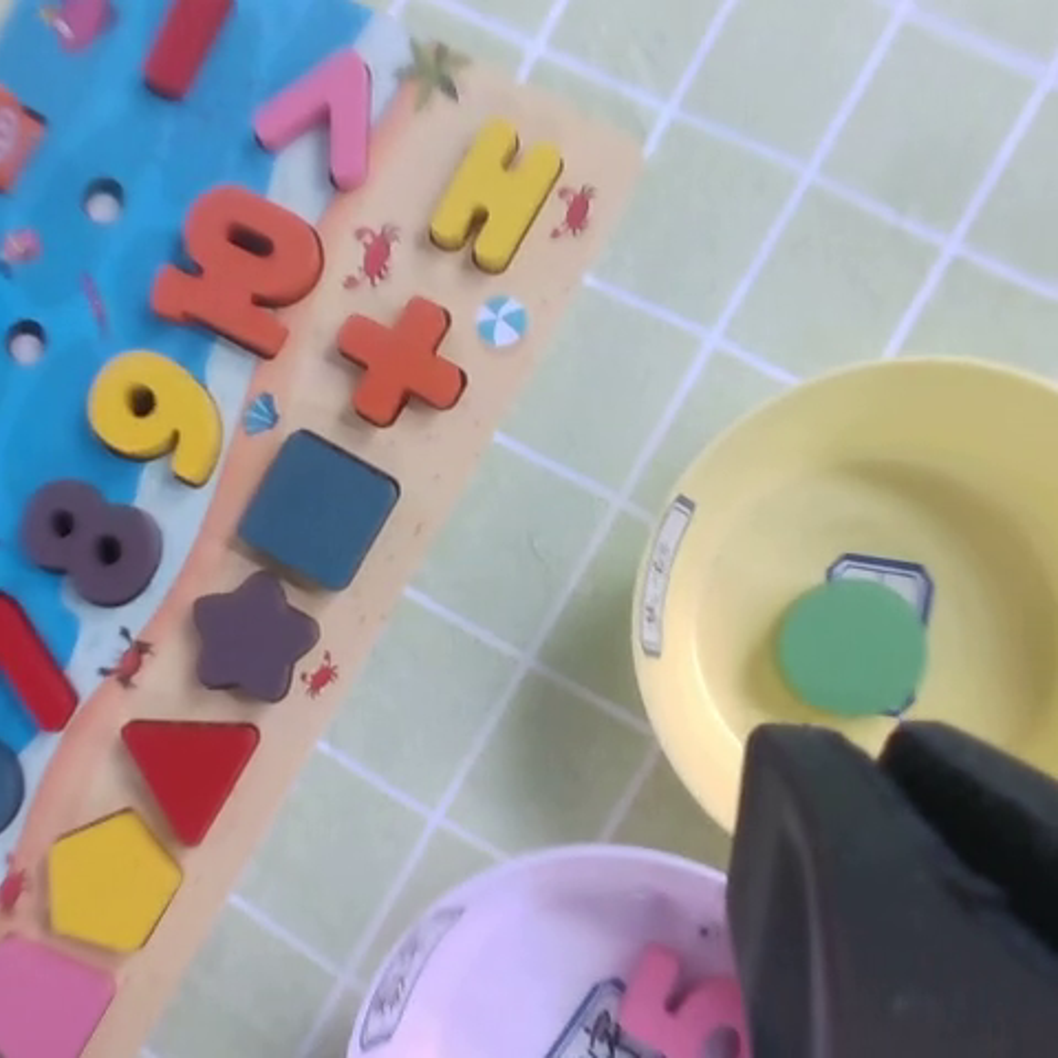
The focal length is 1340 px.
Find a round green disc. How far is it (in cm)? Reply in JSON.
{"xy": [849, 649], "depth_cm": 34.2}
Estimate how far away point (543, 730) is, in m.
0.363
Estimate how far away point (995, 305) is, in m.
0.349
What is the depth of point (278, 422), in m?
0.386
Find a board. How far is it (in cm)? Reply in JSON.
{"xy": [223, 276], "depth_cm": 39.0}
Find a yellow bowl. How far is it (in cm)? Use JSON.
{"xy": [904, 474], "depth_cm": 34.3}
